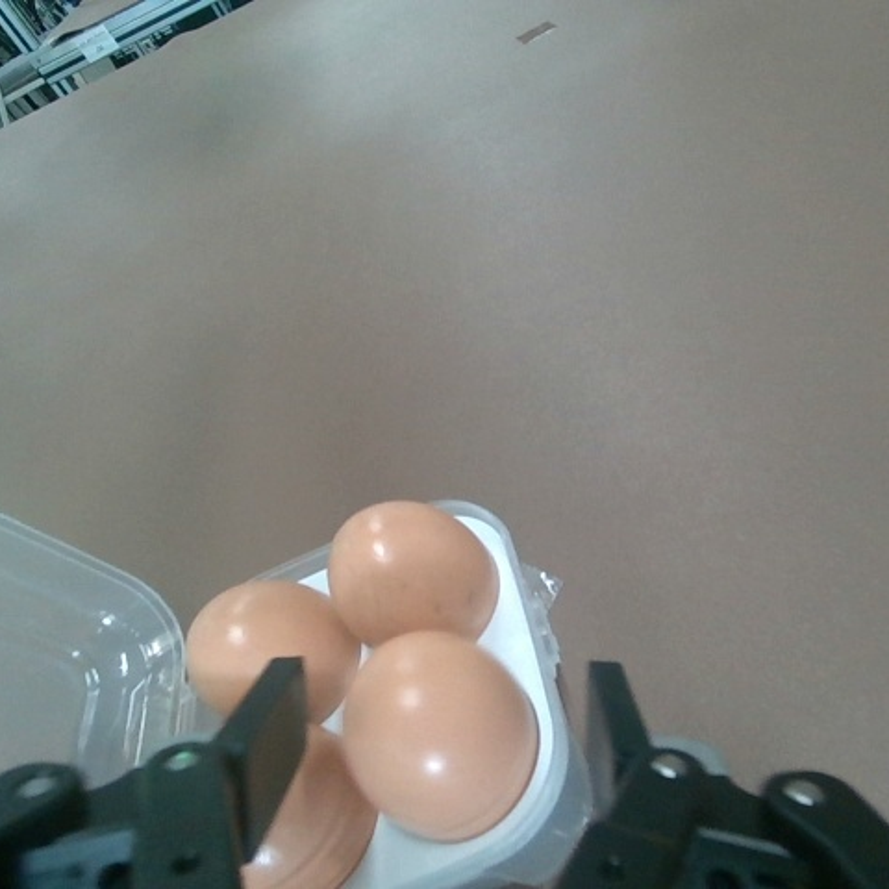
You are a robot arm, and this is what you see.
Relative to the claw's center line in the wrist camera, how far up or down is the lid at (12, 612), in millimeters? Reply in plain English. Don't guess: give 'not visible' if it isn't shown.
To bring the jaws onto the lid at (12, 612) vertically in the wrist view, the gripper should travel 10 mm up.
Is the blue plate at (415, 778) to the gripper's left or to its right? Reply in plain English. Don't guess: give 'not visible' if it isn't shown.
not visible
